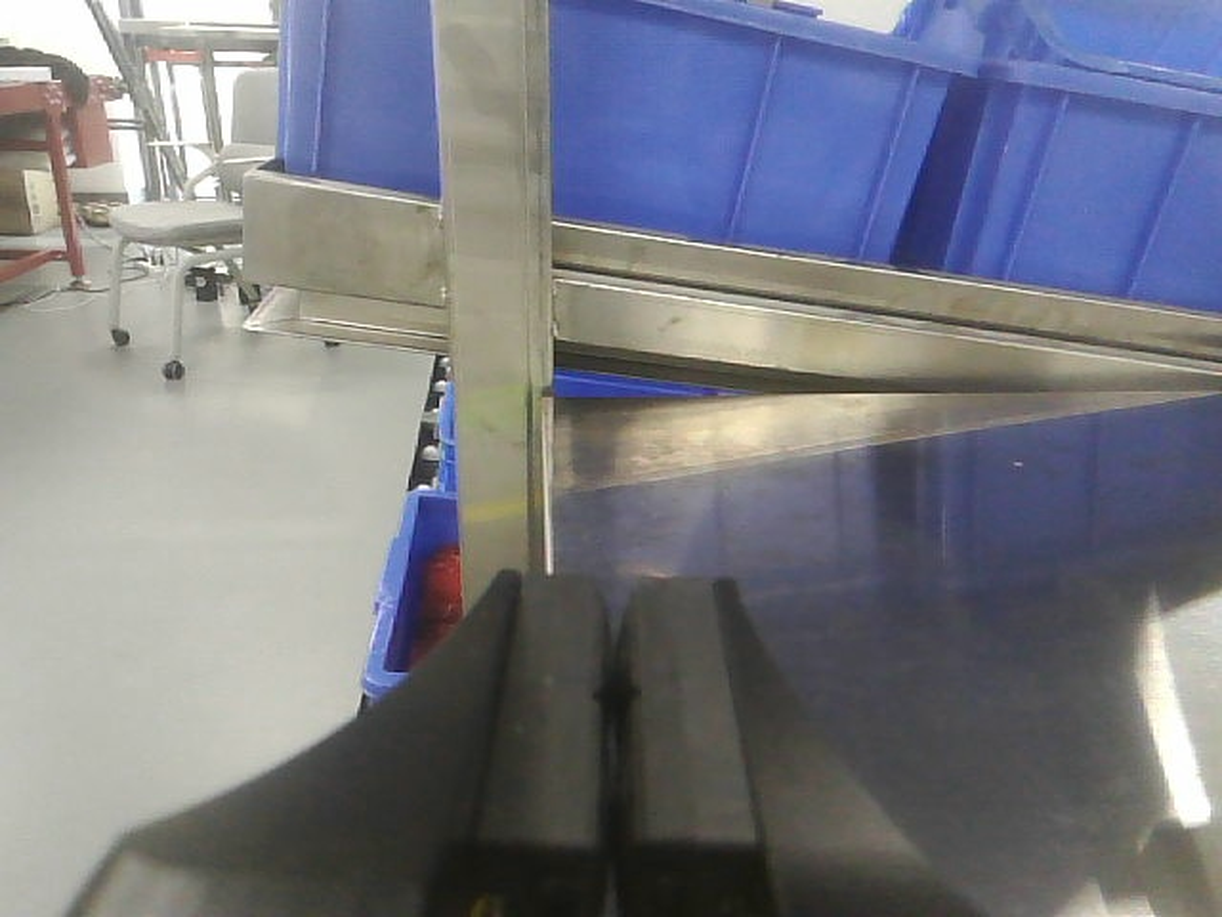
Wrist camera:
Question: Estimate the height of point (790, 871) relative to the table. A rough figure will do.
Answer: 15 cm

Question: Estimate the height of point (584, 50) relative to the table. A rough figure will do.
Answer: 20 cm

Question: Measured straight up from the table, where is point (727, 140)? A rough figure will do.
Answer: 15 cm

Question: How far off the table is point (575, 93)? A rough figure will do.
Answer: 18 cm

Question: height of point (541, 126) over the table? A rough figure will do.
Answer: 16 cm

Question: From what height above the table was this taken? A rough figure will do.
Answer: 20 cm

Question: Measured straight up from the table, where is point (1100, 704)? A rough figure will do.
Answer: 0 cm

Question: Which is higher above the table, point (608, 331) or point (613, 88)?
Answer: point (613, 88)

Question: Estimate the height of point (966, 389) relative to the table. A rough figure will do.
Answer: 0 cm

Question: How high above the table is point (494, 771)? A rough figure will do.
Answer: 14 cm

